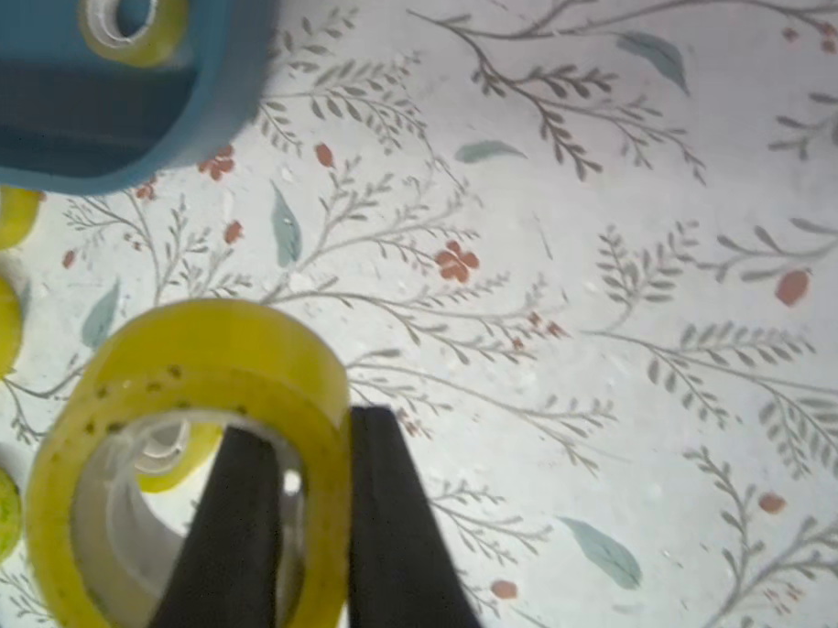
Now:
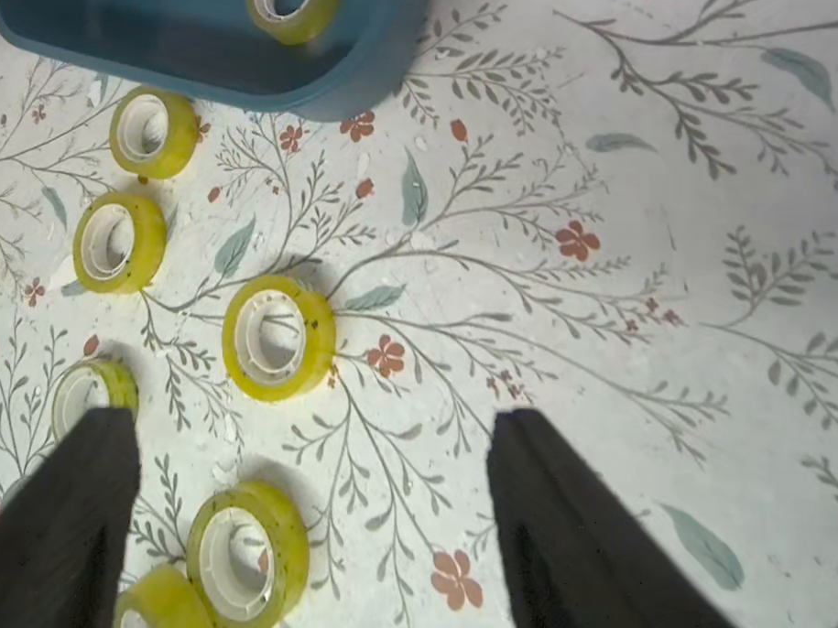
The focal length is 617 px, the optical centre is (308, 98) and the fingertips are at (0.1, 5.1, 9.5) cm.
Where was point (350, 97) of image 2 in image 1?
[202, 135]
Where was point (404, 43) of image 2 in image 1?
[254, 62]
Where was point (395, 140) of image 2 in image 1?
[258, 174]
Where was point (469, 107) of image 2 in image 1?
[332, 128]
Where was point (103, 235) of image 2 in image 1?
out of view
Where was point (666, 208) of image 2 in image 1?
[539, 216]
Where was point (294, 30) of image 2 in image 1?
[143, 52]
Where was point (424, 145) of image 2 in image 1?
[290, 175]
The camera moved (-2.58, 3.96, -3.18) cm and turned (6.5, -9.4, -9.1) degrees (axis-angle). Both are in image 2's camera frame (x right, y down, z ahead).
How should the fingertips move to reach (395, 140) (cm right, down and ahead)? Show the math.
In image 1: (258, 174)
Lens distortion: small
With the camera's turn undone = (258, 174) rotated by (-6.5, 9.4, 9.1) degrees = (342, 245)
Disparity in y = 245 − 140 = 105 px
Pixels from centre = 245 − 98 = 147 px
Depth = (focal length × move down − pixels from centre × move ahead) / disparity = (617 × 3.96 − 147 × (-3.18)) / 105 = (2443.32 − (-467.46)) / 105 = 2910.78 / 105 = 27.7 cm
Right of the camera ≈ 3.9 cm
Down from the camera ≈ 1.7 cm
From the fingertips = (right, down, depth) − fingertips = (3.9, 1.7, 27.7) − (0.1, 5.1, 9.5) = (3.8, -3.4, 18.2) cm
Between the fingers? no
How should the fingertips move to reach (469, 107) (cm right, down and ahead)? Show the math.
In image 1: (332, 128)
Lens distortion: small
With the camera's turn undone = (332, 128) rotated by (-6.5, 9.4, 9.1) degrees = (425, 212)
Disparity in y = 212 − 107 = 105 px
Pixels from centre = 212 − 98 = 114 px
Depth = (focal length × move down − pixels from centre × move ahead) / disparity = (617 × 3.96 − 114 × (-3.18)) / 105 = (2443.32 − (-362.52)) / 105 = 2805.84 / 105 = 26.7 cm
Right of the camera = (x − centre x) × depth / focal length = (469 − 308) × 26.7 / 617 = 7.0 cm
Down from the camera = (y − centre y) × depth / focal length = (107 − 98) × 26.7 / 617 = 0.4 cm
From the fingertips = (right, down, depth) − fingertips = (7.0, 0.4, 26.7) − (0.1, 5.1, 9.5) = (6.9, -4.7, 17.2) cm
Between the fingers? no
